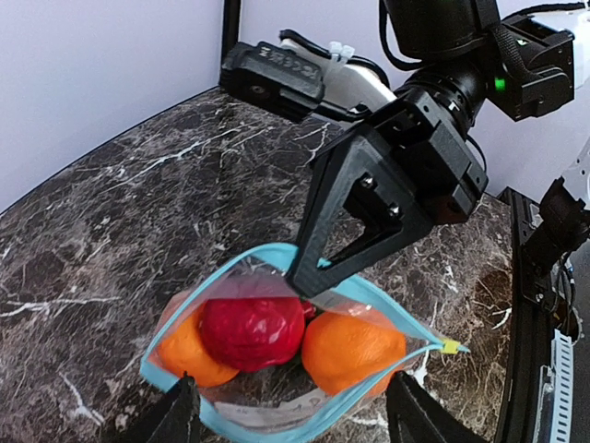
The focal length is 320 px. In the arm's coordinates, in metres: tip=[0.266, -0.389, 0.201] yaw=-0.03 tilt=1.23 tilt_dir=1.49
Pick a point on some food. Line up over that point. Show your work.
Food: at (345, 350)
Going straight down, the gripper lands at: (275, 427)
Error right in the picture: about 0.043 m
Error up in the picture: about 0.048 m
Picture right, in the arm's axes = (cos(yaw), sin(yaw)) = (cos(-0.03), sin(-0.03)) = (1.000, -0.030)
Picture up, in the arm's axes = (-sin(yaw), cos(yaw)) = (0.030, 1.000)
Move = error right * picture right + error up * picture up = 0.043 * (1.000, -0.030) + 0.048 * (0.030, 1.000) = (0.044, 0.047) m
Target = tip + move = (0.266, -0.389) + (0.044, 0.047) = (0.310, -0.342) m
Length of the move = sqrt(0.044^2 + 0.047^2) = 0.064 m
Lined up before moving (within 0.02 m)? 0.064 >= 0.02, so no
